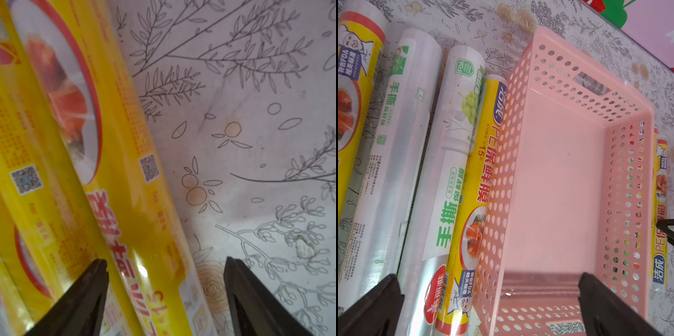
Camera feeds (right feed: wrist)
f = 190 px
<question>How far does the basket seen at [565, 175] sit from the gripper fingertips?
(A) 40 centimeters
(B) 26 centimeters</question>
<answer>(B)</answer>
